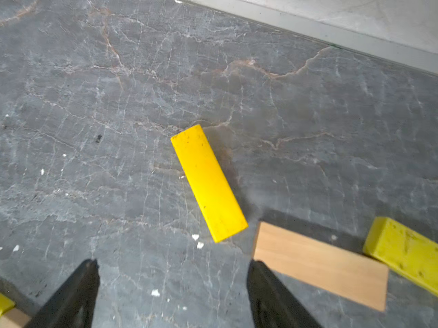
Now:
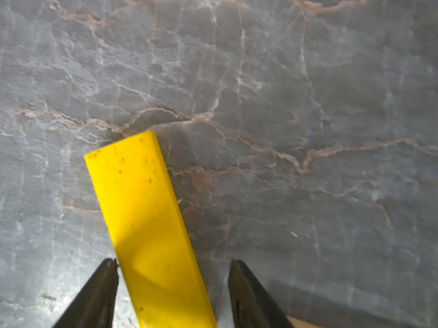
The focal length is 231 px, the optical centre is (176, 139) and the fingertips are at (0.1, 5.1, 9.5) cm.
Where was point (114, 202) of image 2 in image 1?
[184, 154]
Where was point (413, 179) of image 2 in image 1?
[333, 152]
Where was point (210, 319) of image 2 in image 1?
[242, 214]
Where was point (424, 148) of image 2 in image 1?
[337, 137]
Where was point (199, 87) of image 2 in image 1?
[222, 110]
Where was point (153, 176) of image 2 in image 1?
[203, 142]
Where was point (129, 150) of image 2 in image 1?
[191, 132]
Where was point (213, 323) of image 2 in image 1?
[243, 216]
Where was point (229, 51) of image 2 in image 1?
[236, 94]
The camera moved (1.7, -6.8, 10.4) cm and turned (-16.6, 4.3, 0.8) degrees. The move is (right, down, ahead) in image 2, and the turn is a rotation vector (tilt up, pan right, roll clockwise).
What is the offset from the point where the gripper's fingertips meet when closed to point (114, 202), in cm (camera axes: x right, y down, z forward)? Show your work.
Same point in image 1: (184, 154)
Lens distortion: small
Corrected for the turn = (184, 154) rotated by (16.6, -4.3, -0.8) degrees = (166, 86)
Parallax in y = 86 - 202 = -116 px
Pixels from centre = 86 - 139 = -53 px
Depth = (focal length × move down - pixels from centre × move ahead) / parallax = (231 × (-6.8) - (-53) × 10.4) / (-116) = (-1570.8 - (-551.2)) / (-116) = -1019.6 / (-116) = 8.8 cm
Right of the camera ≈ -2.3 cm
Down from the camera ≈ 2.2 cm
Offset = (right, down, depth) - fingertips = (-2.3, 2.2, 8.8) - (0.1, 5.1, 9.5) = (-2.4, -2.9, -0.7) cm
Between the fingers? no
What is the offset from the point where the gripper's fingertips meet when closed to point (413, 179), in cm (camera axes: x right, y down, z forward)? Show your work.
Same point in image 1: (333, 152)
Lens distortion: small
Corrected for the turn = (333, 152) rotated by (16.6, -4.3, -0.8) degrees = (312, 83)
Parallax in x = 312 - 413 = -101 px
Pixels from centre = 312 - 176 = 136 px
Depth = (focal length × move right - pixels from centre × move ahead) / parallax = (231 × 1.7 - 136 × 10.4) / (-101) = (392.7 - 1414.4) / (-101) = -1021.7 / (-101) = 10.1 cm
Right of the camera ≈ 10.4 cm
Down from the camera ≈ 1.6 cm
Offset = (right, down, depth) - fingertips = (10.4, 1.6, 10.1) - (0.1, 5.1, 9.5) = (10.3, -3.5, 0.6) cm
Between the fingers? no
